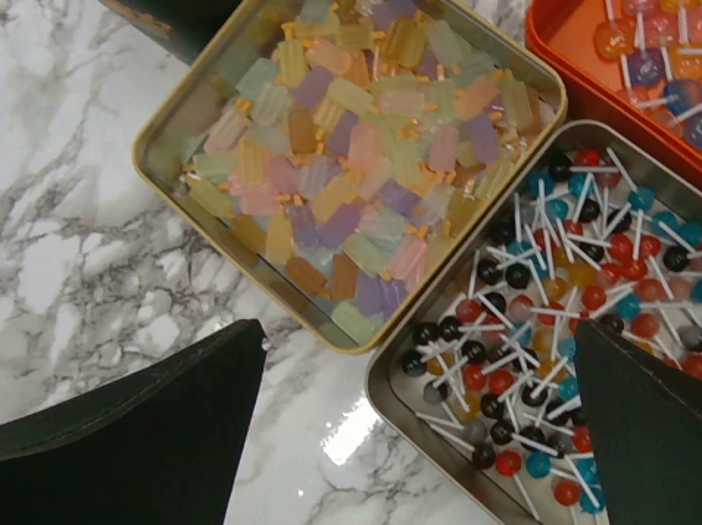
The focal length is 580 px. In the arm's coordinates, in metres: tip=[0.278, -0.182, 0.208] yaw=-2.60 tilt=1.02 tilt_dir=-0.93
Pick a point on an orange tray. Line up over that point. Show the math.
Orange tray: at (565, 11)
Spot straight below the gripper: (474, 337)
Offset right in the picture ~ 0.057 m
Offset up in the picture ~ 0.192 m
Picture right, in the arm's axes = (cos(yaw), sin(yaw)) = (cos(-2.60), sin(-2.60)) = (-0.857, -0.516)
Picture up, in the arm's axes = (-sin(yaw), cos(yaw)) = (0.516, -0.857)
Move = offset right * picture right + offset up * picture up = 0.057 * (-0.857, -0.516) + 0.192 * (0.516, -0.857) = (0.050, -0.194) m
Goal = tip + move = (0.278, -0.182) + (0.050, -0.194) = (0.328, -0.376) m
Length of the move = sqrt(0.050**2 + (-0.194)**2) = 0.200 m
Lined up before moving (within 0.02 m)? 0.200 >= 0.02, so no
